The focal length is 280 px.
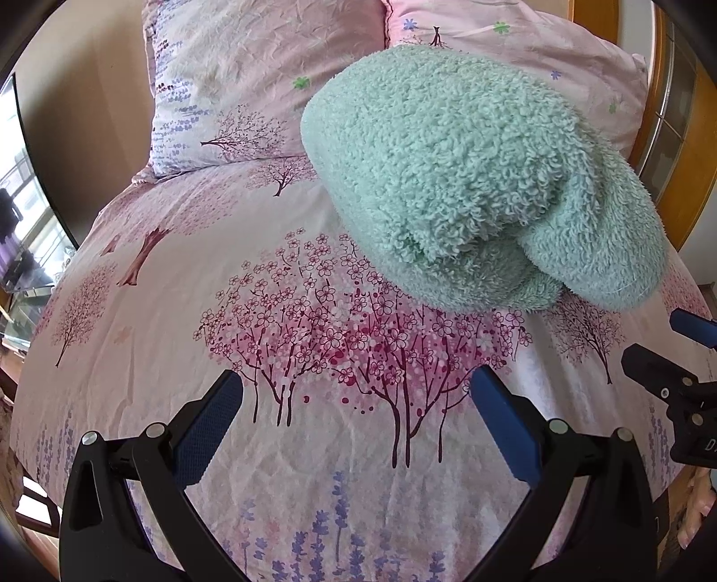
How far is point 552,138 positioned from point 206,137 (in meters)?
0.428

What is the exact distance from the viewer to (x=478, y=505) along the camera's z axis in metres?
0.113

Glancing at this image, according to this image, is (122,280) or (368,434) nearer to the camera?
(368,434)

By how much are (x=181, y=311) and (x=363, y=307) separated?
0.154 m

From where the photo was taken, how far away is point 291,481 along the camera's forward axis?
0.415 feet

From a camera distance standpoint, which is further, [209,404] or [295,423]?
[295,423]

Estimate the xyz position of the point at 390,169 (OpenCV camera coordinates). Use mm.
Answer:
(13, -47, 100)

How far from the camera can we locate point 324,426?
149 millimetres

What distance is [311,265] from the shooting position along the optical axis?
23.2cm

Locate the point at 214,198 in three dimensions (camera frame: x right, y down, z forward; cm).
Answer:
(-18.6, -12.2, 31.2)

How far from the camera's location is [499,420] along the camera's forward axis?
8.1 centimetres

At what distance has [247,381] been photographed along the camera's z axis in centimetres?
16.6

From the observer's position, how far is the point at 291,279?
0.729 ft

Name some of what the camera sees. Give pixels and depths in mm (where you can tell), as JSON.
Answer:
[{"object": "pink floral bedsheet", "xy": [179, 314], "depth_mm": 198}, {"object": "dark screen", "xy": [16, 172]}, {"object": "mint-green fleece garment", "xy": [471, 175], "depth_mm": 83}]

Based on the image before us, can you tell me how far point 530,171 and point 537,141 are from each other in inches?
0.47

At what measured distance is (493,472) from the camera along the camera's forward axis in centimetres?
12.6

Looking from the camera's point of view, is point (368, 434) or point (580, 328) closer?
point (368, 434)

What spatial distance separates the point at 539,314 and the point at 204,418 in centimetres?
23.7
